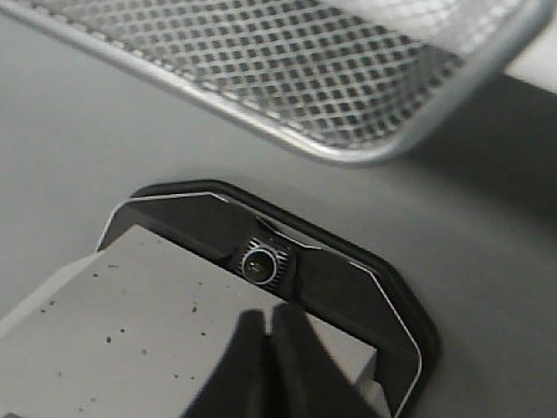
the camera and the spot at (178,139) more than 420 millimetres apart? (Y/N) Y
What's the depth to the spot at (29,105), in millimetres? 1089 millimetres
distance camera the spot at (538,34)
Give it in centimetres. 10.9 centimetres
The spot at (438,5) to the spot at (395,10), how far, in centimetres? 1.5 centimetres
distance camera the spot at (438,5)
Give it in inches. 8.9 inches
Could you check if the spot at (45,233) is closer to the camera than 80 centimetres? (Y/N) N
